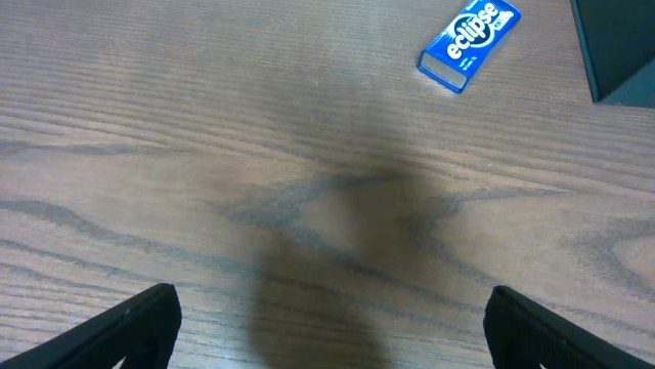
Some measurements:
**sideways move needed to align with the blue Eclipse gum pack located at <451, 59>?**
Right 8.3 centimetres

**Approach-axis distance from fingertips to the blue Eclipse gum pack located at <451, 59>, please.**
Approx. 17.0 centimetres

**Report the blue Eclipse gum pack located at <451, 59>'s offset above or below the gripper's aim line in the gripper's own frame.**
Up 5.0 centimetres

